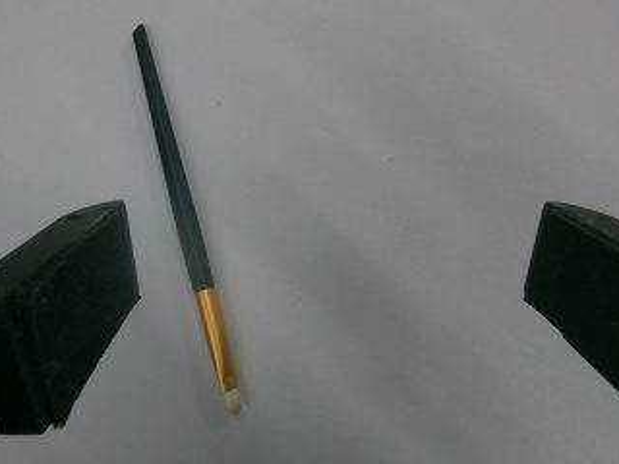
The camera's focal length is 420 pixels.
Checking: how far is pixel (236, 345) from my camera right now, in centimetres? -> Pixel (236, 345) sits about 15.0 centimetres away.
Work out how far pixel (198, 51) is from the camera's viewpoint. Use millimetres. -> Looks like 169 millimetres.
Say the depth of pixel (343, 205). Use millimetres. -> I'd say 162 millimetres.
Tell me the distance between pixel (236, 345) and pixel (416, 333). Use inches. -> Estimated: 2.6 inches.
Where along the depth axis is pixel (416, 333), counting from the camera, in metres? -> Its depth is about 0.154 metres.
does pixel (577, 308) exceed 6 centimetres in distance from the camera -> Yes.
